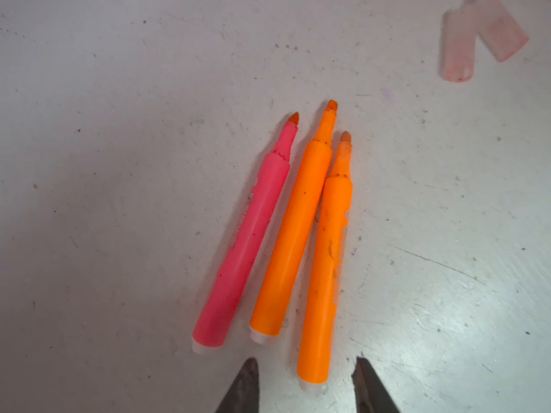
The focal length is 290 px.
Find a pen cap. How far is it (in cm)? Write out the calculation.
Position in the image: (459, 41)
Opposite edges: (458, 82), (460, 8)
Size in the image = sqrt((460 - 458)**2 + (82 - 8)**2) = 74 px
Physical size ~ 4.5 cm
Depth = focal length * physical size / size in the image = 290 * 4.5 / 74 = 17.6 cm
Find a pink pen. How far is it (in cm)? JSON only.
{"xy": [244, 245], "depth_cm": 14.4}
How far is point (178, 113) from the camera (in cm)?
16.5
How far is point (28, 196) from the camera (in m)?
0.157
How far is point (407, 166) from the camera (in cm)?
16.4
